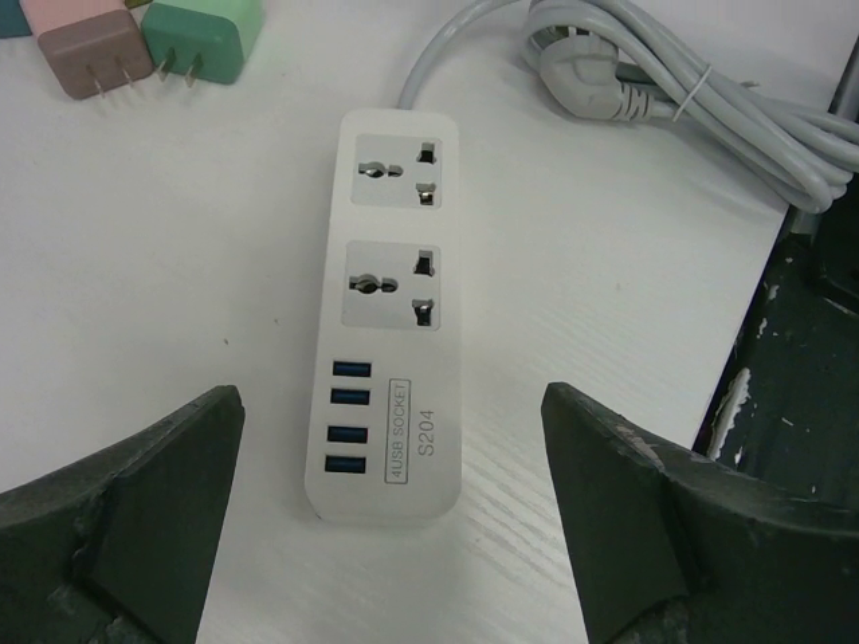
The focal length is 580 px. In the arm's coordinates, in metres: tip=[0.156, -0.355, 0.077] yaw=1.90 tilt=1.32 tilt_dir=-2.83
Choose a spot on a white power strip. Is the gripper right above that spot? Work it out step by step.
White power strip: pixel (384, 436)
Spot straight below the gripper: (386, 434)
Error right in the picture: about 0.000 m
Error up in the picture: about -0.001 m
Picture right, in the arm's axes = (cos(yaw), sin(yaw)) = (cos(1.90), sin(1.90)) = (-0.323, 0.946)
Picture up, in the arm's axes = (-sin(yaw), cos(yaw)) = (-0.946, -0.323)
Move = error right * picture right + error up * picture up = 0.000 * (-0.323, 0.946) + (-0.001) * (-0.946, -0.323) = (0.001, 0.000) m
Target = tip + move = (0.156, -0.355) + (0.001, 0.000) = (0.157, -0.355) m
Distance to move = sqrt(0.001^2 + 0.000^2) = 0.001 m
Lined up (within 0.02 m)? 0.001 < 0.02, so yes
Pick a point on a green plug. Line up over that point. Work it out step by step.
Green plug: pixel (203, 32)
Spot straight below the gripper: (386, 434)
Error right in the picture: about -0.081 m
Error up in the picture: about 0.178 m
Picture right, in the arm's axes = (cos(yaw), sin(yaw)) = (cos(1.90), sin(1.90)) = (-0.323, 0.946)
Picture up, in the arm's axes = (-sin(yaw), cos(yaw)) = (-0.946, -0.323)
Move = error right * picture right + error up * picture up = -0.081 * (-0.323, 0.946) + 0.178 * (-0.946, -0.323) = (-0.142, -0.134) m
Target = tip + move = (0.156, -0.355) + (-0.142, -0.134) = (0.014, -0.489) m
Distance to move = sqrt((-0.142)^2 + (-0.134)^2) = 0.195 m
Already lined up (within 0.02 m)? 0.195 >= 0.02, so no
